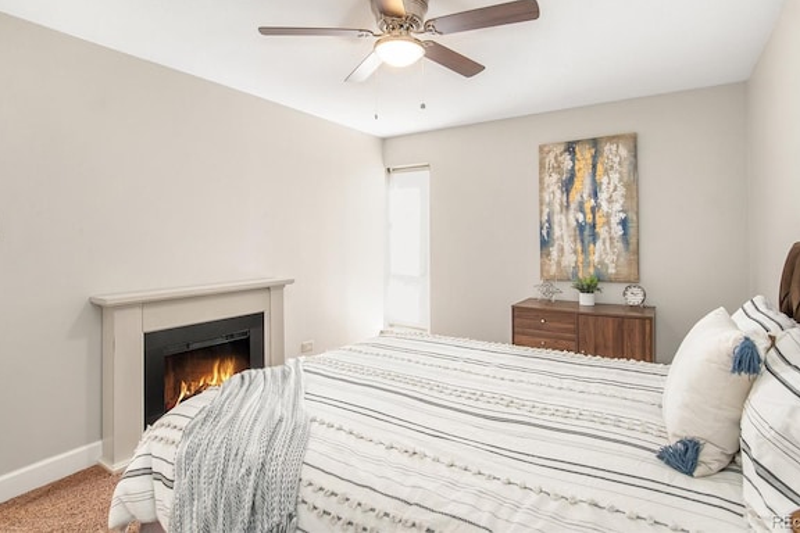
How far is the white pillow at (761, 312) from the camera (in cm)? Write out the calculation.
Edges: (732, 315), (798, 326)
True span ≈ 23.3 cm
Span in the image = √((798 − 732)² + (326 − 315)²) = 67 px
Focal length ≈ 420 px
Distance = focal length × true span ÷ span in the image = 420 × 23.3 ÷ 67 = 146.1 cm
